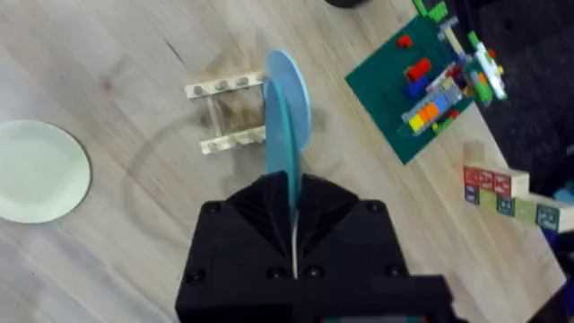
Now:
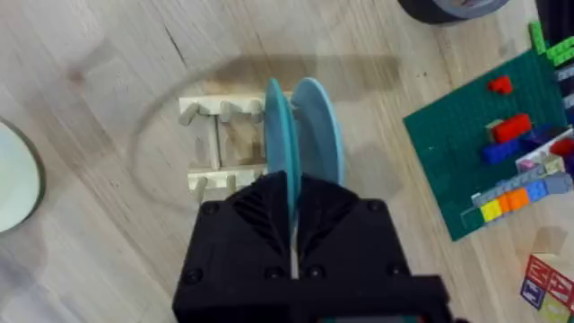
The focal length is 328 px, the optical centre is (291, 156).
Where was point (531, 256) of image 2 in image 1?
[464, 167]
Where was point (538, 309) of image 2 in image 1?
[478, 204]
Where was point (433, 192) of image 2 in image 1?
[379, 128]
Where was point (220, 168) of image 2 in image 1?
[222, 135]
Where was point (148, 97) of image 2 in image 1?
[160, 91]
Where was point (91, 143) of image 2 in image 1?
[123, 133]
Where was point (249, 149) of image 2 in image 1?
[240, 117]
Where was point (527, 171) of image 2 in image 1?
[433, 92]
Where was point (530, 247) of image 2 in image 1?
[461, 160]
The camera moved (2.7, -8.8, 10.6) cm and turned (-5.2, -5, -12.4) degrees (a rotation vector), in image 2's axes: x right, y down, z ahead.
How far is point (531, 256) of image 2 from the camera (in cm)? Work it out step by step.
In image 1: (464, 167)
Lens distortion: small
Corrected for the turn = (464, 167) rotated by (5.2, 5, 12.4) degrees = (498, 179)
Disparity in y = 179 − 256 = -77 px
Pixels from centre = 179 − 156 = 23 px
Depth = (focal length × move down − pixels from centre × move ahead) ÷ disparity = (328 × (-8.8) − 23 × 10.6) ÷ (-77) = (-2886.4 − 243.8) ÷ (-77) = -3130.2 ÷ (-77) = 40.7 cm
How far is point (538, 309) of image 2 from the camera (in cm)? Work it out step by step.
In image 1: (478, 204)
Lens distortion: small
Corrected for the turn = (478, 204) rotated by (5.2, 5, 12.4) degrees = (502, 219)
Disparity in y = 219 − 309 = -90 px
Pixels from centre = 219 − 156 = 63 px
Depth = (focal length × move down − pixels from centre × move ahead) ÷ disparity = (328 × (-8.8) − 63 × 10.6) ÷ (-90) = (-2886.4 − 667.8) ÷ (-90) = -3554.2 ÷ (-90) = 39.5 cm
